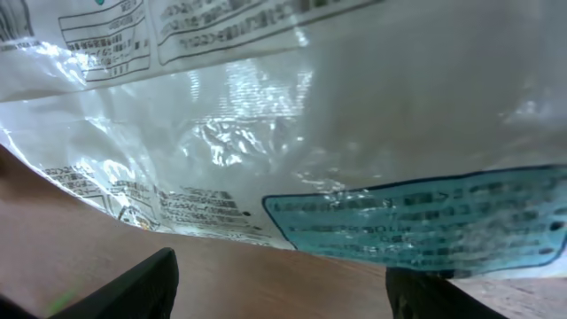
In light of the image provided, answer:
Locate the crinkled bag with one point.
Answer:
(292,115)

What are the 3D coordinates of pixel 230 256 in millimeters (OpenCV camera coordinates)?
(-28, 54, 158)

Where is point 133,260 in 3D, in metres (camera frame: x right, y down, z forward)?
(-0.103, 0.071, 0.200)

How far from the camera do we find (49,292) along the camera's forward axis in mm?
297

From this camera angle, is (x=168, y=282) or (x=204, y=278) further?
(x=204, y=278)

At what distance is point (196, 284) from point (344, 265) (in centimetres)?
10.5

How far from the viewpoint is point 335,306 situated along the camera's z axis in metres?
0.15

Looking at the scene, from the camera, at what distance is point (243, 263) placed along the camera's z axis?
158 millimetres

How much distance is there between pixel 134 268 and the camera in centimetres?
7.6

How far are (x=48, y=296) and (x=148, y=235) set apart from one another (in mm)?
232

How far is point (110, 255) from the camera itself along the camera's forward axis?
20.9 cm

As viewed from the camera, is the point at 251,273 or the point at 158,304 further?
the point at 251,273

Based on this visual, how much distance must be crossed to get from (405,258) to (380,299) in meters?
0.07

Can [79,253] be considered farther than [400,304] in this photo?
Yes

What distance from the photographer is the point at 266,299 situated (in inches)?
6.52

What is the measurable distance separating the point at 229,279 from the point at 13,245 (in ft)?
0.79

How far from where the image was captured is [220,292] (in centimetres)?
18.0

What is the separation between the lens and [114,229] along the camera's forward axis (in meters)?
0.19
